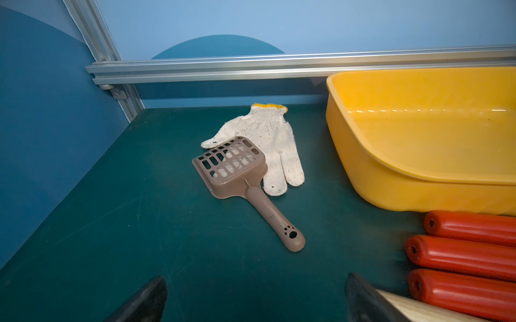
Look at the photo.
[request] Which side of the box at (418,133) do I nudge, right or left, so it ends up closer to the middle of the image?
[reply] right
[request] Relative to the box at (418,133), is steering to the left a move away from or toward it?
[reply] away from
